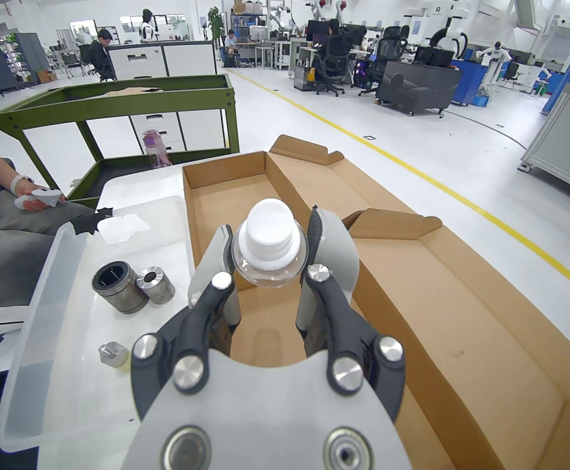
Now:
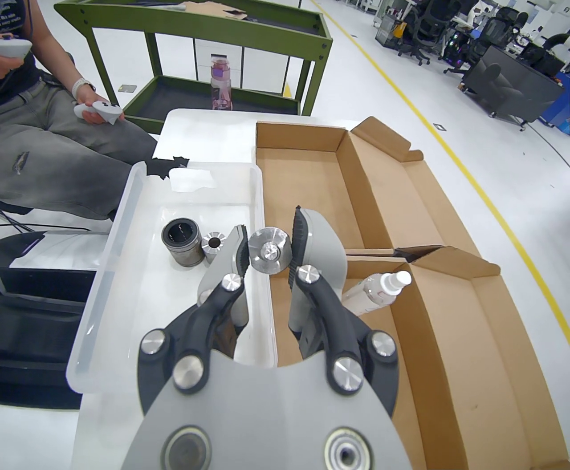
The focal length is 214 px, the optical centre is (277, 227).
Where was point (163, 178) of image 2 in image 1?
[92, 233]
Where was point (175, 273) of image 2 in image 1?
[120, 323]
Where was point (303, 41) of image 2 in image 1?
[211, 95]
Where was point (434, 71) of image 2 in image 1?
[350, 97]
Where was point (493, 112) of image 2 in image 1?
[411, 111]
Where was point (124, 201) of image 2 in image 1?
[50, 260]
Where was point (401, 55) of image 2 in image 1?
[319, 94]
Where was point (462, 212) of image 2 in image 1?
[415, 199]
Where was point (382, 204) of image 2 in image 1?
[309, 197]
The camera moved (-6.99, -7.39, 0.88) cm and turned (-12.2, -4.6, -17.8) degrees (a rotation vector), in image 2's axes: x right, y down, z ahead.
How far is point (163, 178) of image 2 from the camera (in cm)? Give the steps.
Match in image 1: (92, 233)
Lens distortion: small
Corrected for the turn = (92, 233) rotated by (12.2, 4.6, 17.8) degrees = (126, 135)
Shift in y = 135 - 178 = -43 px
Pixels from centre = 135 - 227 = -92 px
Depth = (focal length * move down - pixels from centre * move ahead) / shift = (214 * (-7.39) - (-92) * 0.88) / (-43) = (-1581.46 - (-80.96)) / (-43) = -1500.5 / (-43) = 34.9 cm
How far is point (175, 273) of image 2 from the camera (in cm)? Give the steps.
Match in image 1: (120, 323)
Lens distortion: small
Corrected for the turn = (120, 323) rotated by (12.2, 4.6, 17.8) degrees = (138, 226)
Shift in y = 226 - 273 = -47 px
Pixels from centre = 226 - 227 = -1 px
Depth = (focal length * move down - pixels from centre * move ahead) / shift = (214 * (-7.39) - (-1) * 0.88) / (-47) = (-1581.46 - (-0.88)) / (-47) = -1580.58 / (-47) = 33.6 cm
